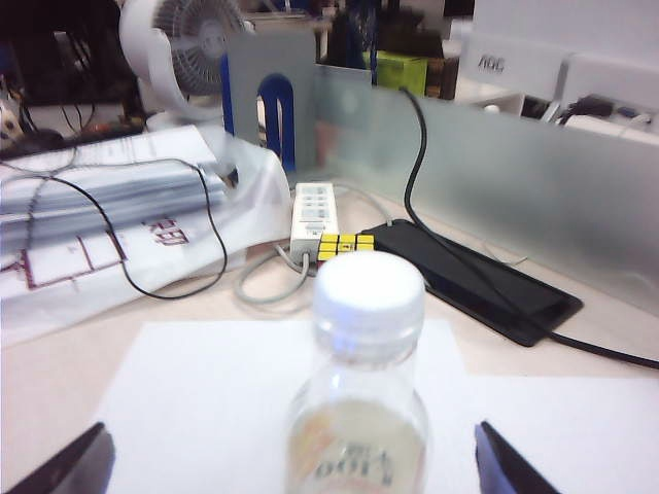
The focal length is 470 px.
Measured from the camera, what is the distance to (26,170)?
599 millimetres

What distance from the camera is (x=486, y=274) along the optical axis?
1.706 ft

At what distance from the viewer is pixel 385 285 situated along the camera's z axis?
6.39 inches

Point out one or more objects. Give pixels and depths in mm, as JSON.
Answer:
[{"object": "white power strip", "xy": [309, 217], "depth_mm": 578}]

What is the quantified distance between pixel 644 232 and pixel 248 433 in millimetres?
418

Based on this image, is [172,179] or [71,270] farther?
[172,179]

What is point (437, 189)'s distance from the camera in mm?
657

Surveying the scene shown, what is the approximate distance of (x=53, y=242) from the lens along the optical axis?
54.1 centimetres

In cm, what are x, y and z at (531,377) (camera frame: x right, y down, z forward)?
(16.7, 11.2, 39.9)

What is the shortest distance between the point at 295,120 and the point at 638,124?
491 millimetres

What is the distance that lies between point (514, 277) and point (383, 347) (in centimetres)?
41.1

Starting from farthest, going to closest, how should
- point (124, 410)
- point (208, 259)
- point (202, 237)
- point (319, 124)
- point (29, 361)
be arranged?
1. point (319, 124)
2. point (202, 237)
3. point (208, 259)
4. point (29, 361)
5. point (124, 410)

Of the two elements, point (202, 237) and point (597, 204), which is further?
point (202, 237)

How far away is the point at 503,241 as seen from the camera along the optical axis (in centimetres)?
60.2

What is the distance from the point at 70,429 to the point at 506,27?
2.522ft

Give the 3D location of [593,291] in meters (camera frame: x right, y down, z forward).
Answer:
(0.282, 0.051, 0.515)

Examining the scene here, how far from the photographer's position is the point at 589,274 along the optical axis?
0.526 meters

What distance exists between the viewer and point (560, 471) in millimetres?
320
